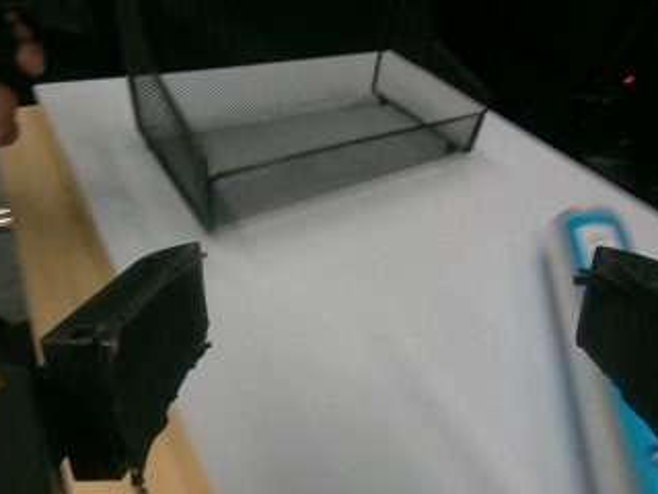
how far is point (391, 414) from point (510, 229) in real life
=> About 23.1 cm, straight-line.
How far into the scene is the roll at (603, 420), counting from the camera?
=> Around 23.7 cm.
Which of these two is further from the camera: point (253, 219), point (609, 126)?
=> Point (609, 126), by depth.
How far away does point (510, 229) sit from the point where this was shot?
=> I'd say 41.2 cm.
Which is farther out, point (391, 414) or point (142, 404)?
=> Point (391, 414).
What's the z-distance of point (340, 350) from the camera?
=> Roughly 29.2 cm.
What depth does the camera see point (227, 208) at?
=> Its depth is about 34.9 cm.
